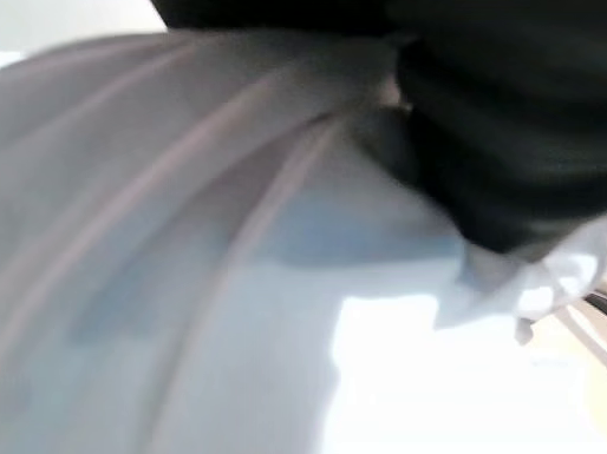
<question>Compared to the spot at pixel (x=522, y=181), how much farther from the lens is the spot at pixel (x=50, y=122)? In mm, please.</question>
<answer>21 mm.</answer>
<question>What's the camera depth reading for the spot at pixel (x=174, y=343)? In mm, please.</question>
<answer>67 mm.</answer>
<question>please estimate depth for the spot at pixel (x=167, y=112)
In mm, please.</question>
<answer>80 mm.</answer>
